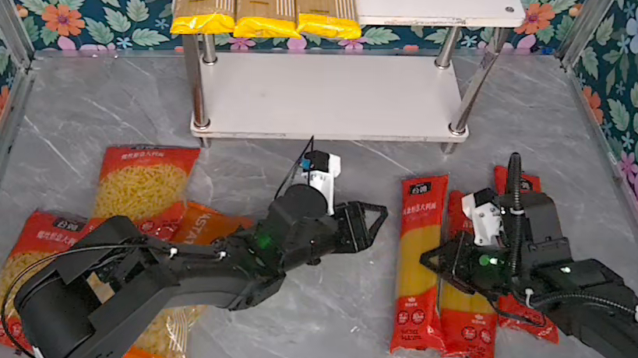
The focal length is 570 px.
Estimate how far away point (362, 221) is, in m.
0.79
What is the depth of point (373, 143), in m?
1.09
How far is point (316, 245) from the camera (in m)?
0.76
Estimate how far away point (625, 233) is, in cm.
96.8
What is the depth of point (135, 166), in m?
0.99
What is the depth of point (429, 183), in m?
0.94
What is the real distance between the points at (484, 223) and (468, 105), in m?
0.23
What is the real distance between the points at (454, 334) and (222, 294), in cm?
40.3
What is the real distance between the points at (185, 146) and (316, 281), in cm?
35.5
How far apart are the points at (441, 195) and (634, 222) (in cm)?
40.3
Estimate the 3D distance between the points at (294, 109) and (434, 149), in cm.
27.5
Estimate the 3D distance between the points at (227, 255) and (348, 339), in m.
0.33
